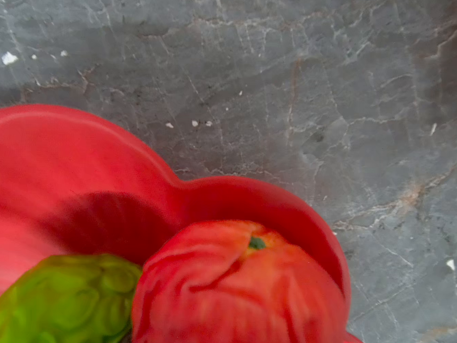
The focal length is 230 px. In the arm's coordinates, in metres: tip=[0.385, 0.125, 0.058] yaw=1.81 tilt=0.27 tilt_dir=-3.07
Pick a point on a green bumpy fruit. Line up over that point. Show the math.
Green bumpy fruit: at (56, 322)
Where the gripper would land: (224, 267)
Offset right in the picture ~ -0.062 m
Offset up in the picture ~ 0.010 m, after correcting for the viewing angle (in raw pixels, the point is below the landing spot)
Picture right, in the arm's axes = (cos(yaw), sin(yaw)) = (cos(1.81), sin(1.81)) = (-0.237, 0.972)
Picture up, in the arm's axes = (-sin(yaw), cos(yaw)) = (-0.972, -0.237)
Move = offset right * picture right + offset up * picture up = -0.062 * (-0.237, 0.972) + 0.010 * (-0.972, -0.237) = (0.005, -0.063) m
Goal = tip + move = (0.385, 0.125) + (0.005, -0.063) = (0.390, 0.062) m
Length of the move = sqrt(0.005**2 + (-0.063)**2) = 0.063 m
Lined up to begin with (within 0.02 m)? 0.063 >= 0.02, so no
